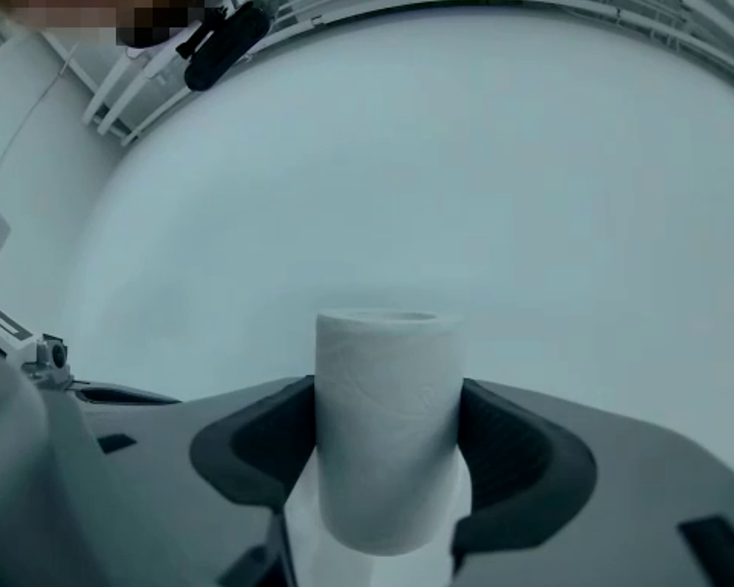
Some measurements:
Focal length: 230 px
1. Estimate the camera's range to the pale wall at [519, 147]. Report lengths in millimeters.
around 233mm
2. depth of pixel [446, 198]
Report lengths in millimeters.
around 244mm
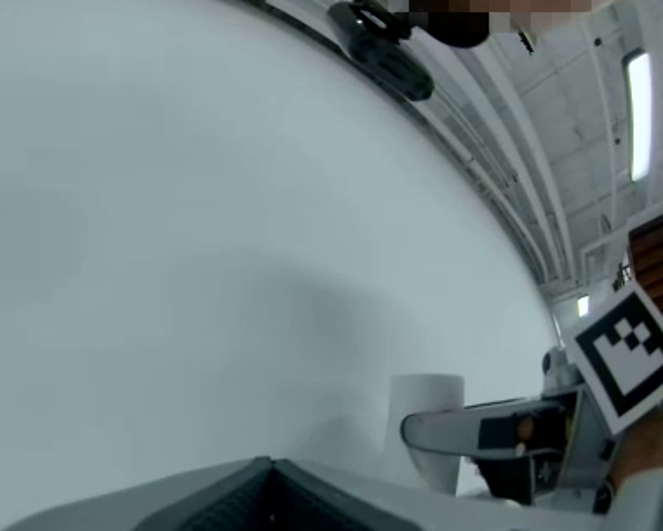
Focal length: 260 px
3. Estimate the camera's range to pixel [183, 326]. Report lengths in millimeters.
around 157mm
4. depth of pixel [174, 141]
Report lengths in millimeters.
around 230mm
